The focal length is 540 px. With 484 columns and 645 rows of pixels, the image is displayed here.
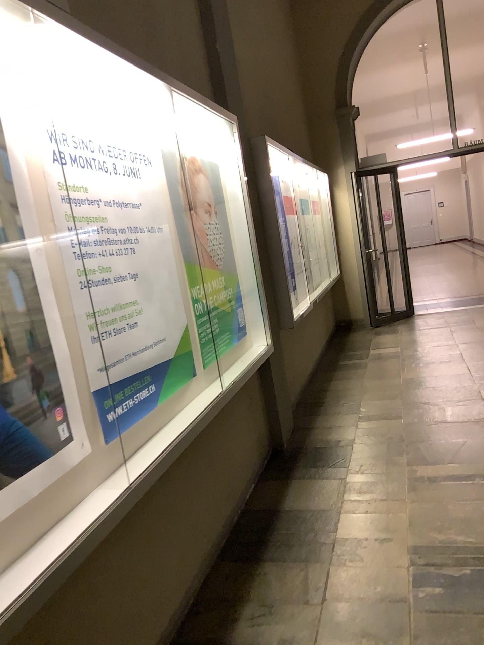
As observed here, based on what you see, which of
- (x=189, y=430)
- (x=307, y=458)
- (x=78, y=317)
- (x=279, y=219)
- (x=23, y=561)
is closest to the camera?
(x=23, y=561)

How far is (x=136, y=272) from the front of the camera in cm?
208

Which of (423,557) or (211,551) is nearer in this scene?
(423,557)

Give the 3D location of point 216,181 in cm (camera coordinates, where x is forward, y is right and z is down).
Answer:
(318, -14, -80)

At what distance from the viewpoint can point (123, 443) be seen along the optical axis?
73.1 inches

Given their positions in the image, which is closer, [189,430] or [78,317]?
[78,317]

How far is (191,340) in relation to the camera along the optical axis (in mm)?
2512

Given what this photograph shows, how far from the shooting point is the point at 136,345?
2.01 meters

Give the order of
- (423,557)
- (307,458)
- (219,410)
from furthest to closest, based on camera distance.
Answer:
(307,458), (219,410), (423,557)

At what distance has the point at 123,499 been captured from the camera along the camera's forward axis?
5.16 feet

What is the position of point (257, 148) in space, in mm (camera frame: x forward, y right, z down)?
(4285, 131, -1336)

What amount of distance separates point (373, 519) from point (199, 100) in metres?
2.29

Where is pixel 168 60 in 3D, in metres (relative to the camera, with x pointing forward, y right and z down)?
(2.77, -0.37, -1.32)

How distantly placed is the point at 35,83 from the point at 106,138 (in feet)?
1.42

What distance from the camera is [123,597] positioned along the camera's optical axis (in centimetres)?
178

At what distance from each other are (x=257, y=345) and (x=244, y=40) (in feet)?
9.00

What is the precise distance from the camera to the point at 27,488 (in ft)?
4.40

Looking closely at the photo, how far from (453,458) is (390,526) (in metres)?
0.81

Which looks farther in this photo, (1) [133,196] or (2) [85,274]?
(1) [133,196]

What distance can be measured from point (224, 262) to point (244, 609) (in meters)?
1.83

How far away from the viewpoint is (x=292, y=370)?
13.9ft

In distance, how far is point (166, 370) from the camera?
223 cm

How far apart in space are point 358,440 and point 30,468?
2688mm
